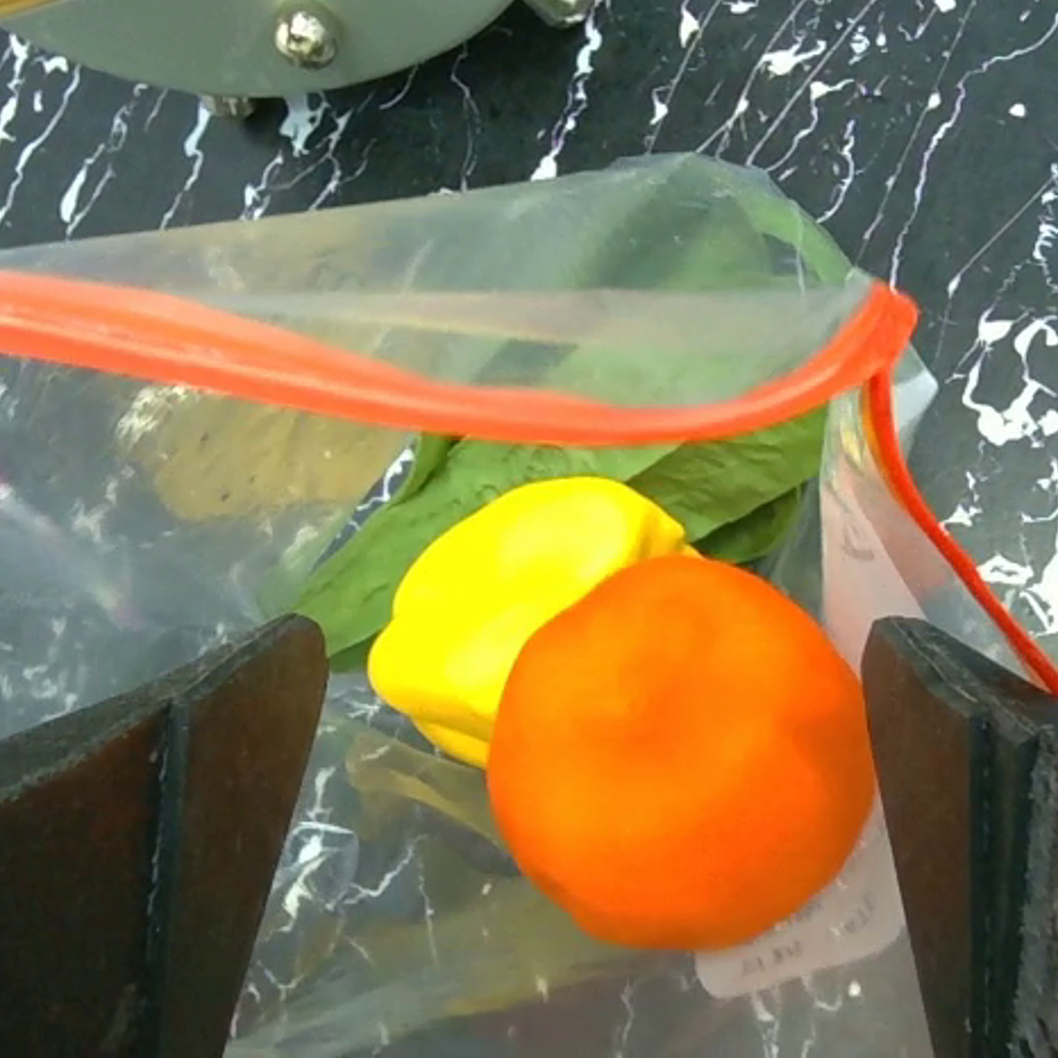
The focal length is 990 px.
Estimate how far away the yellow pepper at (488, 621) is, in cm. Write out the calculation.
True size ≈ 7.7 cm
Edge pixels: (400, 712), (623, 485)
Size in pixels = √((623 - 400)² + (712 - 485)²) = 318 px
Distance from the camera = focal length × true size / size in pixels = 990 × 7.7 / 318 = 24.0 cm
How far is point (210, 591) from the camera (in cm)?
38.1
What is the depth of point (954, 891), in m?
0.109
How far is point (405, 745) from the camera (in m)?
0.340
